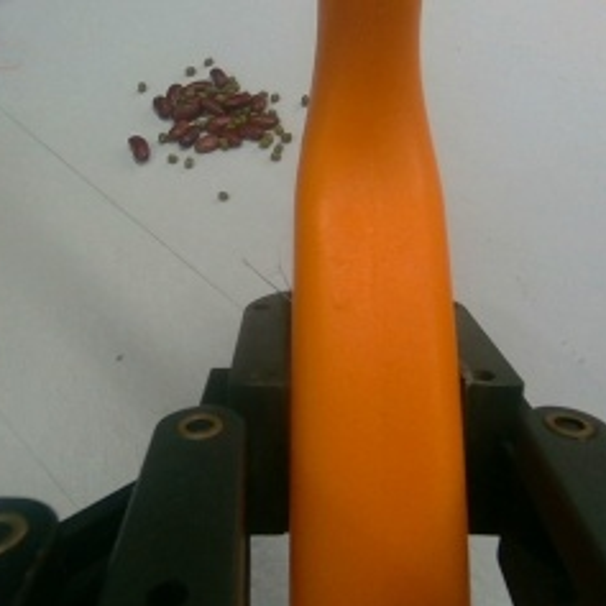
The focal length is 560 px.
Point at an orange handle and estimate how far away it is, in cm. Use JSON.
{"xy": [379, 499], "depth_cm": 7.0}
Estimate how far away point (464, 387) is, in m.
0.078
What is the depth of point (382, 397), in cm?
7.4
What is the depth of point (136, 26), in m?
0.327
